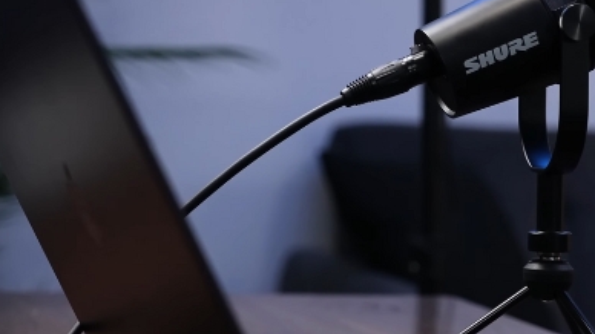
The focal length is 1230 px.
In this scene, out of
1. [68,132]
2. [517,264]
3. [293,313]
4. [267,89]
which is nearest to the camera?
[68,132]

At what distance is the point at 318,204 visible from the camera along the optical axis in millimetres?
2388

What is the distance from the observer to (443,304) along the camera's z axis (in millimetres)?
1319

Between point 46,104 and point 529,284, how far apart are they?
1.32 ft

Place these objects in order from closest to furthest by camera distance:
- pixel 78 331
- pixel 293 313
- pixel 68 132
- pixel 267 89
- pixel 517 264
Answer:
1. pixel 68 132
2. pixel 78 331
3. pixel 293 313
4. pixel 517 264
5. pixel 267 89

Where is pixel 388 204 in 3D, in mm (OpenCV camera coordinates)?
(161, 66, 2161)

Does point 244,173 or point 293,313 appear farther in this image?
point 244,173

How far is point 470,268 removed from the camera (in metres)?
2.06

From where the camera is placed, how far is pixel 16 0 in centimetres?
51

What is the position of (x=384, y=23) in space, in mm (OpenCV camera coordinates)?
(169, -279, 2378)

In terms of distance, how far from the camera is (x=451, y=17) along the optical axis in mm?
792

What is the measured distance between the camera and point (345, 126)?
7.49 ft

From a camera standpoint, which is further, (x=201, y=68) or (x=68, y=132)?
(x=201, y=68)

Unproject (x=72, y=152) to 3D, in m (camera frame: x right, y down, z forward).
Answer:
(-0.10, -0.01, 0.56)

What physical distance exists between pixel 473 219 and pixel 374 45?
0.47m

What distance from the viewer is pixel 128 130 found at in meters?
0.47

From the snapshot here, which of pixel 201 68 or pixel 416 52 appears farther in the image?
pixel 201 68

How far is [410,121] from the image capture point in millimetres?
2366

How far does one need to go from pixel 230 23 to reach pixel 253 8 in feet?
0.17

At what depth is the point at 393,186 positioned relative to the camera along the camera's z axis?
2.14m

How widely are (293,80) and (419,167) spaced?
13.8 inches

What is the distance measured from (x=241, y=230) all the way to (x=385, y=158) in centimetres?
36

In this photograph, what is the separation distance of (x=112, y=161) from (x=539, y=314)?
4.41 feet
